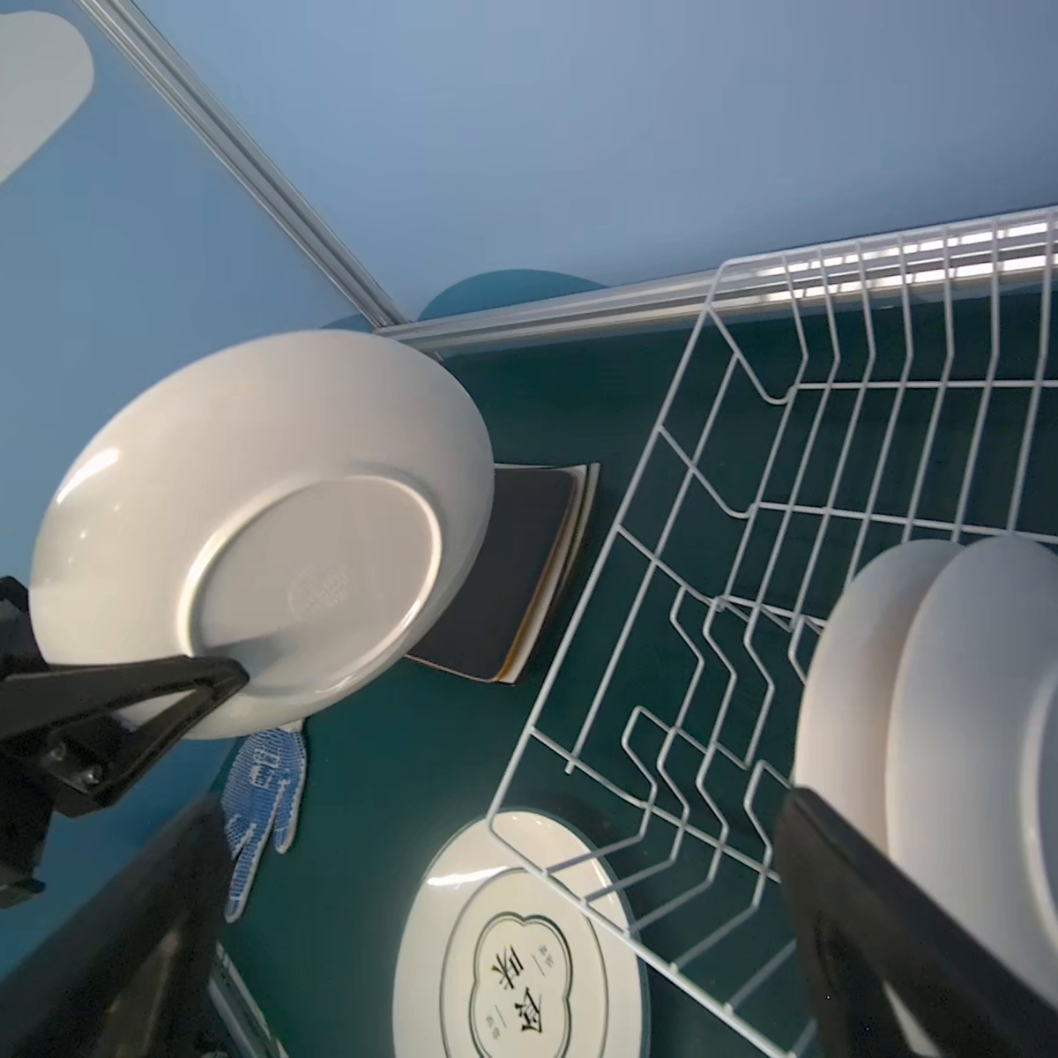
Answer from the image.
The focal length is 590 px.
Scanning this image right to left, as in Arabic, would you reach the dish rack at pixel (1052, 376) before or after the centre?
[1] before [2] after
1
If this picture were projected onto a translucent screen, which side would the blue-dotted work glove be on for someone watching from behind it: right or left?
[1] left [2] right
2
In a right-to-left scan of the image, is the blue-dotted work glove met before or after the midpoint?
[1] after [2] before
1
